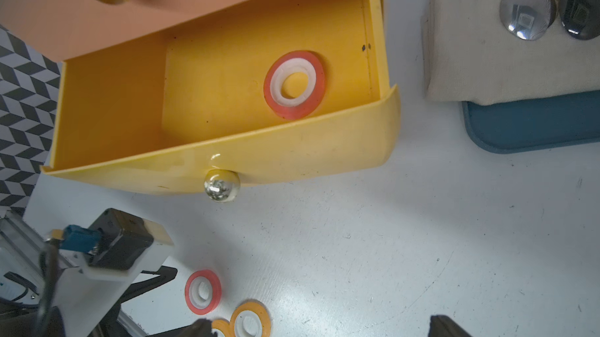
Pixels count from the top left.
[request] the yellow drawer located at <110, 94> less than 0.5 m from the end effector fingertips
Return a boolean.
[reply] true
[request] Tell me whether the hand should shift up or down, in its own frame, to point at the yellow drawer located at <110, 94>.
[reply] up
